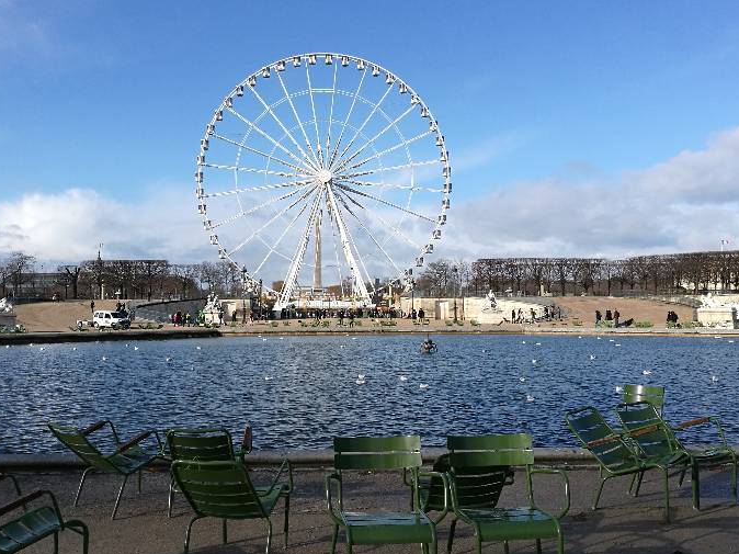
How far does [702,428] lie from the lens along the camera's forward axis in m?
14.1

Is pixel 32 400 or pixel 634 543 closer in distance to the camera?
pixel 634 543

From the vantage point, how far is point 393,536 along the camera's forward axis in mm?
4787

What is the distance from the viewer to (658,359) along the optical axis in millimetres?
29617

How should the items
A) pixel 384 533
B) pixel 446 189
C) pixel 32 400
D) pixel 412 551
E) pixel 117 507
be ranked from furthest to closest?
1. pixel 446 189
2. pixel 32 400
3. pixel 117 507
4. pixel 412 551
5. pixel 384 533

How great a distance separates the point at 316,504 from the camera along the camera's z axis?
7326 millimetres

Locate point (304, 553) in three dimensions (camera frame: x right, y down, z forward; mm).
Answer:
(-461, 1950, 5895)

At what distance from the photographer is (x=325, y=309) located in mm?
62673

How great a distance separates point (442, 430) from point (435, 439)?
931 mm

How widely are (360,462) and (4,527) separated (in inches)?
88.4

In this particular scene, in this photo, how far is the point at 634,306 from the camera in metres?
71.2

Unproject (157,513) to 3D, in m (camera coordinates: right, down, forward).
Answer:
(-1.79, 2.00, 7.00)

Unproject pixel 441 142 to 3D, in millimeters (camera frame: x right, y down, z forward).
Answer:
(3891, -7322, 45350)

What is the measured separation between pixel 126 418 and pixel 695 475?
1103 centimetres

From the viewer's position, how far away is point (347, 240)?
46.7 meters

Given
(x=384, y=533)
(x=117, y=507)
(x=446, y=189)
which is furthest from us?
(x=446, y=189)

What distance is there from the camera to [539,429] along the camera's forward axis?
13954mm

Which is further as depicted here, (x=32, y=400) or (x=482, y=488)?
(x=32, y=400)

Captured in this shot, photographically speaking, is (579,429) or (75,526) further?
(579,429)

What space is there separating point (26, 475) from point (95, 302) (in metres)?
69.1

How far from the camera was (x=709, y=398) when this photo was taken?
18.1 m

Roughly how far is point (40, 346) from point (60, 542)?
1364 inches

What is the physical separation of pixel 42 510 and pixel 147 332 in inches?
1647
